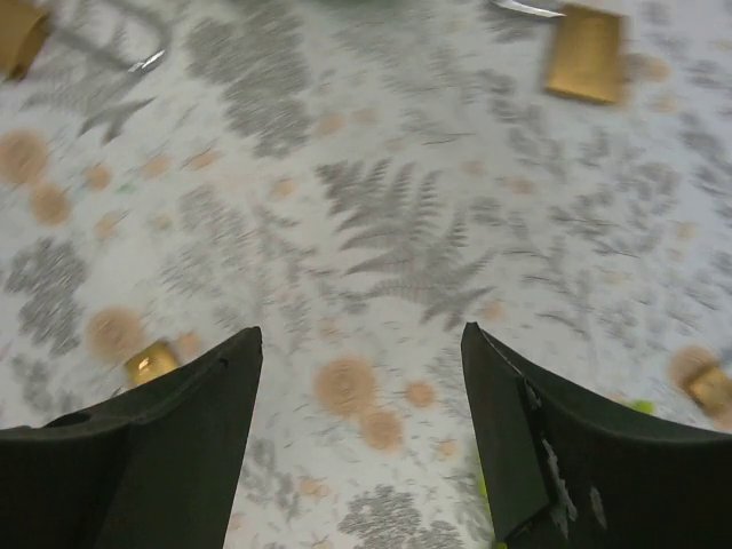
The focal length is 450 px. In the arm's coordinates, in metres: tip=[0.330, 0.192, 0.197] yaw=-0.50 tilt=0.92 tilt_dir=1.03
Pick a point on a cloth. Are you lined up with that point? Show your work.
Cloth: at (361, 332)
Where the gripper would land, going straight down: (354, 317)
Gap right in the image: about 0.006 m
Gap up in the image: about -0.011 m
Image right, in the arm's axes = (cos(yaw), sin(yaw)) = (cos(-0.50), sin(-0.50)) = (0.878, -0.479)
Image up, in the arm's axes = (-sin(yaw), cos(yaw)) = (0.479, 0.878)
Move = gap right * image right + gap up * image up = 0.006 * (0.878, -0.479) + (-0.011) * (0.479, 0.878) = (0.000, -0.013) m
Goal = tip + move = (0.330, 0.192) + (0.000, -0.013) = (0.330, 0.179) m
Distance to move = sqrt(0.000^2 + (-0.013)^2) = 0.013 m
Lined up (within 0.02 m)? 0.013 < 0.02, so yes
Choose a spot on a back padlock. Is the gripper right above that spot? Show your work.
Back padlock: at (585, 54)
Where the gripper would land, going straight down: (354, 317)
Gap right in the image: about 0.167 m
Gap up in the image: about 0.190 m
Image right, in the arm's axes = (cos(yaw), sin(yaw)) = (cos(-0.50), sin(-0.50)) = (0.878, -0.479)
Image up, in the arm's axes = (-sin(yaw), cos(yaw)) = (0.479, 0.878)
Move = gap right * image right + gap up * image up = 0.167 * (0.878, -0.479) + 0.190 * (0.479, 0.878) = (0.238, 0.087) m
Goal = tip + move = (0.330, 0.192) + (0.238, 0.087) = (0.568, 0.279) m
Distance to move = sqrt(0.238^2 + 0.087^2) = 0.253 m
Lined up (within 0.02 m)? 0.253 >= 0.02, so no
